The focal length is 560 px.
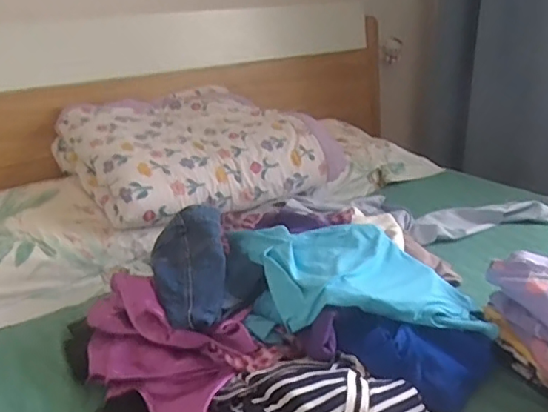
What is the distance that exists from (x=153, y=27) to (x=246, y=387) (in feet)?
4.29

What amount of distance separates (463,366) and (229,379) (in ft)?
1.01

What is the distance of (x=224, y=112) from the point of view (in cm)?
140.7

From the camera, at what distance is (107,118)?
130.7cm

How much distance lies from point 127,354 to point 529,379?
550 millimetres

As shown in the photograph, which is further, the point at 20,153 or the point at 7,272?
the point at 20,153

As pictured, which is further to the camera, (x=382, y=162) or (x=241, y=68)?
(x=241, y=68)

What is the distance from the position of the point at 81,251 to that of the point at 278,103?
97.4cm

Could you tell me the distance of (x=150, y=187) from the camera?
42.62 inches

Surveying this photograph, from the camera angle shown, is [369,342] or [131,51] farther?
[131,51]

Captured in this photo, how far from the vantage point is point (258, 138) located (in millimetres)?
1269

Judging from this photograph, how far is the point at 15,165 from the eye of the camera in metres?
1.29

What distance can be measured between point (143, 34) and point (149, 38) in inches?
0.84

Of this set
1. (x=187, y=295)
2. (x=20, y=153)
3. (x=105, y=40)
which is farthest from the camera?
(x=105, y=40)

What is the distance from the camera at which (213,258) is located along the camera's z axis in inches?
34.17

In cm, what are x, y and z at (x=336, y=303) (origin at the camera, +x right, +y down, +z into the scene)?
(8.0, 12.5, 72.3)

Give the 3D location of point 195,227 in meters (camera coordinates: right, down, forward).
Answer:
(-0.128, 0.034, 0.912)

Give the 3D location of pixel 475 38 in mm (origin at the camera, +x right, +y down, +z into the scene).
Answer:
(682, -567, 1910)

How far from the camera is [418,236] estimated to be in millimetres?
1153

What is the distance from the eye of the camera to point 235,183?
3.876ft

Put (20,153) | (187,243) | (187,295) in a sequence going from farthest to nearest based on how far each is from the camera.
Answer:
(20,153)
(187,243)
(187,295)

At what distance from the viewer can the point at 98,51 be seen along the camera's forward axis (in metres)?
1.69

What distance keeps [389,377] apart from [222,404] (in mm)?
214
